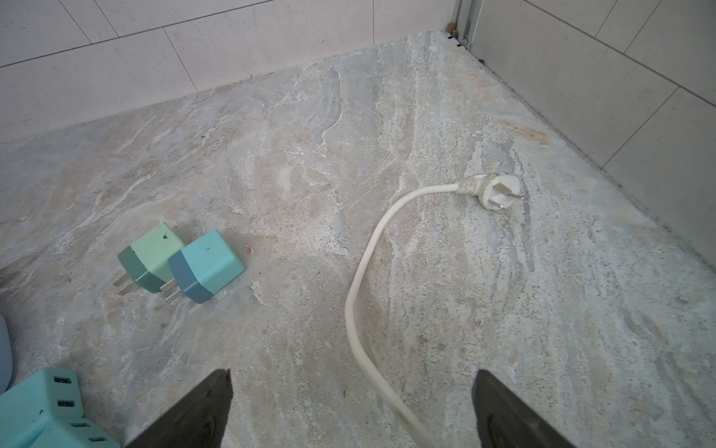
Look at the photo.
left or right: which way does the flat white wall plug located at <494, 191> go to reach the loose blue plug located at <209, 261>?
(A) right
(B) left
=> B
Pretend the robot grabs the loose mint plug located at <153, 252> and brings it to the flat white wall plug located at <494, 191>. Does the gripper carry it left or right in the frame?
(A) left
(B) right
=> B
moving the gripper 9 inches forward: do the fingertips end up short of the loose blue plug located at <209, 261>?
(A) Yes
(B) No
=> B
